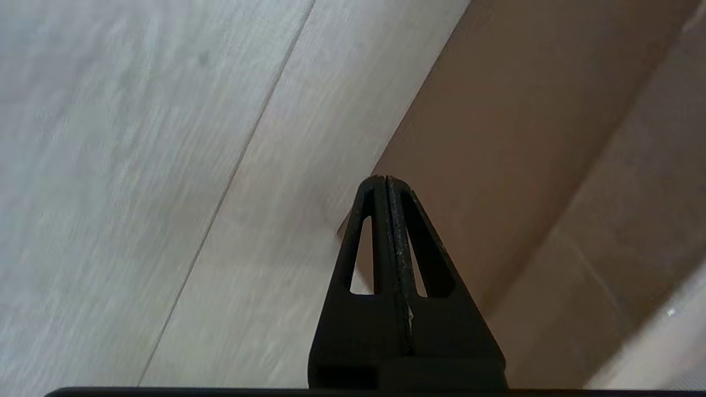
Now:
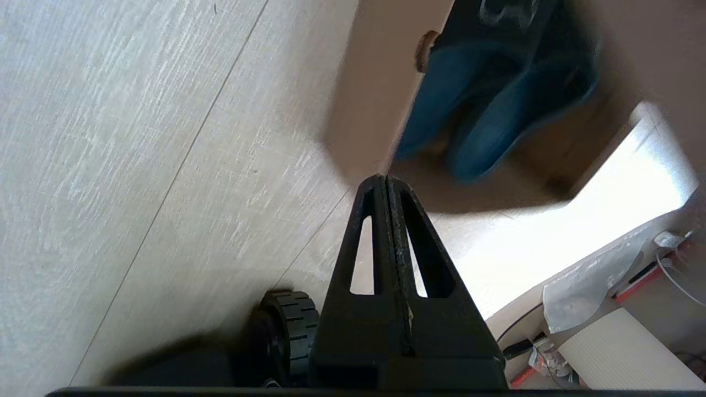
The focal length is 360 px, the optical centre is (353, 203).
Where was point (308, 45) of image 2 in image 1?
[364, 97]
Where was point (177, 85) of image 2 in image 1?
[151, 195]
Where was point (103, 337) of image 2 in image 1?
out of view
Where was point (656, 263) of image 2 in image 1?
out of view
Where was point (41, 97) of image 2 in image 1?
out of view
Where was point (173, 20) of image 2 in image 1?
[126, 92]
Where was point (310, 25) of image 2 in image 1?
[367, 64]
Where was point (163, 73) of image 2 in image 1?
[123, 182]
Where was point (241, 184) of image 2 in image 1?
[270, 302]
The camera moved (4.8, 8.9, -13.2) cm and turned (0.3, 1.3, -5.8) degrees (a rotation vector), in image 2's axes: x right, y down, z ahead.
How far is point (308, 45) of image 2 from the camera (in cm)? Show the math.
Match in image 1: (364, 97)
Lens distortion: small
Corrected for the turn = (364, 97) rotated by (-0.3, -1.3, 5.8) degrees = (366, 100)
Parallax in x = 366 − 308 = 58 px
Pixels from centre = 366 − 353 = 13 px
Depth = (focal length × move right − pixels from centre × move ahead) ÷ parallax = (360 × 4.8 − 13 × (-13.2)) ÷ 58 = (1728 − (-171.6)) ÷ 58 = 1899.6 ÷ 58 = 32.8 cm
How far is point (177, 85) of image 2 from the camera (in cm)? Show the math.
Match in image 1: (151, 195)
Lens distortion: small
Corrected for the turn = (151, 195) rotated by (-0.3, -1.3, 5.8) degrees = (142, 176)
Parallax in y = 176 − 85 = 91 px
Pixels from centre = 176 − 203 = -27 px
Depth = (focal length × move down − pixels from centre × move ahead) ÷ parallax = (360 × 8.9 − (-27) × (-13.2)) ÷ 91 = (3204 − 356.4) ÷ 91 = 2847.6 ÷ 91 = 31.3 cm
